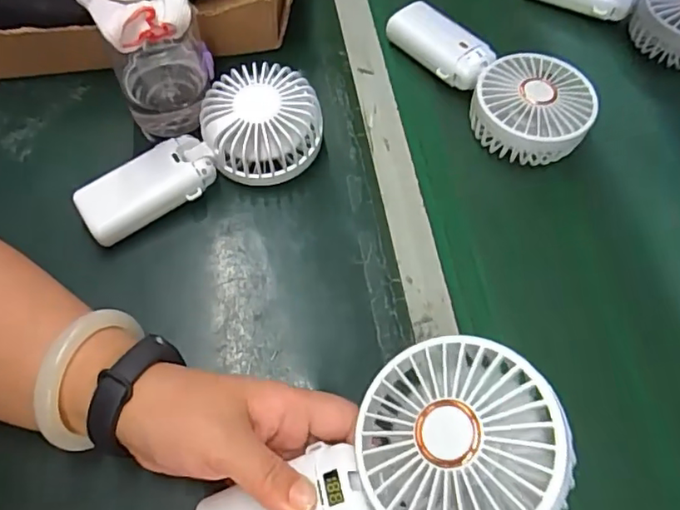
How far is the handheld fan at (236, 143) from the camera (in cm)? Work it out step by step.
Endpoints: (73, 194), (319, 102)
Actual size ~ 18.6 cm
Apparent size = sqrt((319 - 73)**2 + (194 - 102)**2) = 263 px
Focal length ~ 570 px
Depth = focal length * actual size / apparent size = 570 * 18.6 / 263 = 40.3 cm
